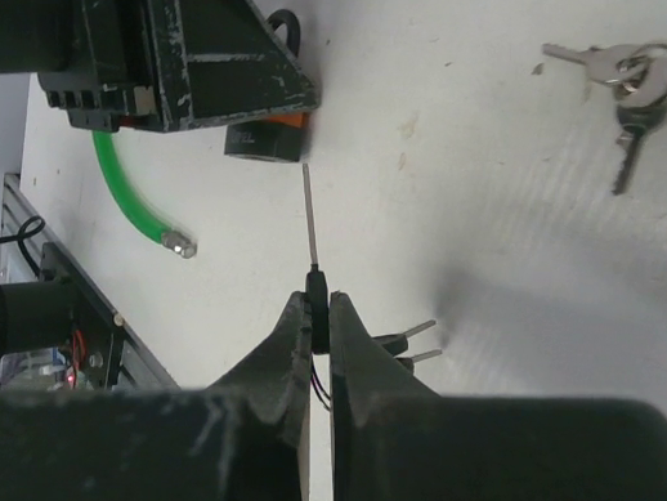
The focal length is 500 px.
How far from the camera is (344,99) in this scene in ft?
0.734

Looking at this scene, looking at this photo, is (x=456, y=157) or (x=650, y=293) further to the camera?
(x=456, y=157)

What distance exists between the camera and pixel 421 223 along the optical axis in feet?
0.646

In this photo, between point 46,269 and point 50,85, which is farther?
point 46,269

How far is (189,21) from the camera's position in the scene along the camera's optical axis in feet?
0.579

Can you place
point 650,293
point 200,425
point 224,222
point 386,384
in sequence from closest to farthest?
1. point 200,425
2. point 386,384
3. point 650,293
4. point 224,222

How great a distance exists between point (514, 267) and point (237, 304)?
0.165 meters

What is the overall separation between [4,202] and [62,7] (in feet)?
2.053

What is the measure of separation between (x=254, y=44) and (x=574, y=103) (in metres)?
0.121

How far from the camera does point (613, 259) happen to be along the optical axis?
149mm

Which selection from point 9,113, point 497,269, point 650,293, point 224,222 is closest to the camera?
point 650,293

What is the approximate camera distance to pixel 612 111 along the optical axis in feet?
0.487

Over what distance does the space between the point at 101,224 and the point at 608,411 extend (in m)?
0.449

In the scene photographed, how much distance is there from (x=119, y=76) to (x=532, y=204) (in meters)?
0.142

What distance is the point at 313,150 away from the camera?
0.783ft

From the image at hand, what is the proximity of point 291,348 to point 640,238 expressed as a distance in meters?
0.109

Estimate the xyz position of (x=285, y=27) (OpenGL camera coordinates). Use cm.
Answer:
(-2.4, 11.1, -24.7)

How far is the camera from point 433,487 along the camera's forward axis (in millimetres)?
31

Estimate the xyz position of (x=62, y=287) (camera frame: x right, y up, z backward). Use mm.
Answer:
(-247, -34, -451)

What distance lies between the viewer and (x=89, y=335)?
1.403 feet

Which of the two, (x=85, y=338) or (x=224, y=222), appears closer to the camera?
(x=224, y=222)

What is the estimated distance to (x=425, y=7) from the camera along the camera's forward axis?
0.193 m

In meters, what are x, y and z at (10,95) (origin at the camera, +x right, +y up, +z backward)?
(-0.417, 0.200, -0.634)
